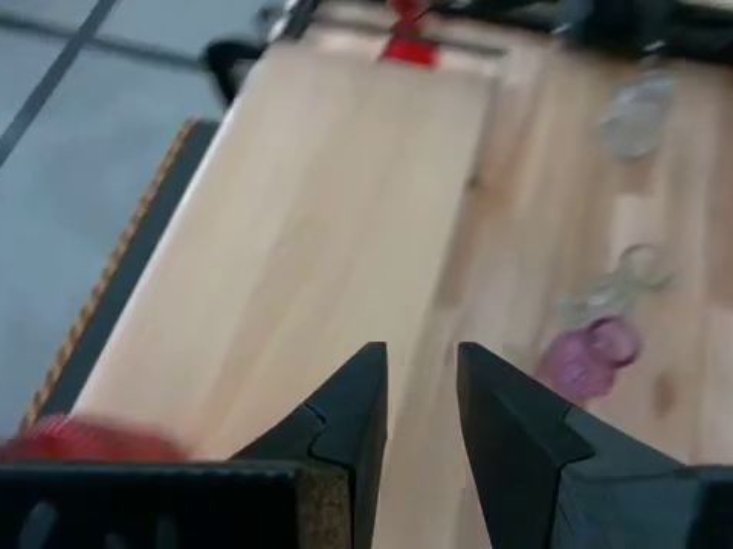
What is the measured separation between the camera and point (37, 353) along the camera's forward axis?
1.38 metres

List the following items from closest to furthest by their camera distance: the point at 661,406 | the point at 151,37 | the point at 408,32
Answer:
the point at 661,406 → the point at 408,32 → the point at 151,37

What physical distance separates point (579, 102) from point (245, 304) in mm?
451

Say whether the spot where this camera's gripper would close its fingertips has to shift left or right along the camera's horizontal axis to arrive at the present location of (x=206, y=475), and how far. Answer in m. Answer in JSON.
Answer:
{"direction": "left", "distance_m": 0.025}

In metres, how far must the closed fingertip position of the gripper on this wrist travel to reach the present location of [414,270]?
0.23

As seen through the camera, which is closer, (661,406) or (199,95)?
(661,406)

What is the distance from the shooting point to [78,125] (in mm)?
1694

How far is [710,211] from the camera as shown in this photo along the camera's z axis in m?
0.49

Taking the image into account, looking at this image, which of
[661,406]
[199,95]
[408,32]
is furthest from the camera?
[199,95]

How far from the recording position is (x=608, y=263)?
48.1 centimetres

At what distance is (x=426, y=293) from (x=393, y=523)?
212 mm

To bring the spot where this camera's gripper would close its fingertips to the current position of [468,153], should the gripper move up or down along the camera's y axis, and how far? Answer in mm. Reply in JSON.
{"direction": "up", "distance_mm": 111}

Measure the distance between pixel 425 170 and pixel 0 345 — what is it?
1.51 m

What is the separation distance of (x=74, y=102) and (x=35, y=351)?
886 millimetres

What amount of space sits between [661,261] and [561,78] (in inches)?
9.76

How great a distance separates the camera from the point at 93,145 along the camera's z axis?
165.3 cm

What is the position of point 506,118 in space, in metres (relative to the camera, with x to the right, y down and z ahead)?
(0.160, -0.178, 0.559)

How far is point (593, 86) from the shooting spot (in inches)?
22.33

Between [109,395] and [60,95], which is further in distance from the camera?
[60,95]

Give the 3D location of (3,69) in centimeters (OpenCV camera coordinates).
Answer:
(-131.0, -74.3, 182.4)

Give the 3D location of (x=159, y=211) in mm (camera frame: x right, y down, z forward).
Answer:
(-630, -194, 1532)

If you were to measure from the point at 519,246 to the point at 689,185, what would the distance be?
197 millimetres

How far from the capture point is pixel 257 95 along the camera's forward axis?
41.0 cm

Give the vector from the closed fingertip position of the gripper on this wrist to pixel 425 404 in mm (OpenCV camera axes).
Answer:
(40, 98, 335)

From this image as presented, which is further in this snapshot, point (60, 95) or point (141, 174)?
point (60, 95)

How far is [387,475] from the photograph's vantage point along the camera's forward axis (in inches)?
16.70

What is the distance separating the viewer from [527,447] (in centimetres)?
6.6
